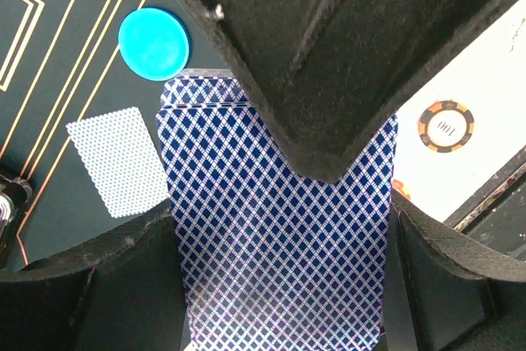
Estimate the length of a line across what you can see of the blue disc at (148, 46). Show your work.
True size ≈ 5.1 cm
Edges: (123, 61), (184, 26)
Size in the image = √((184 - 123)² + (61 - 26)²) = 70 px
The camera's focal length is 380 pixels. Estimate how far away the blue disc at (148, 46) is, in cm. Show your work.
Distance = focal length · true size / size in the image = 380 · 5.1 / 70 = 27.7 cm
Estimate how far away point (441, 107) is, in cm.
27.3
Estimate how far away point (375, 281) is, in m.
0.121
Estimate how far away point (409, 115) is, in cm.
28.5
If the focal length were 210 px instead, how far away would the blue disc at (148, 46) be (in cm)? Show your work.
Distance = focal length · true size / size in the image = 210 · 5.1 / 70 = 15.3 cm
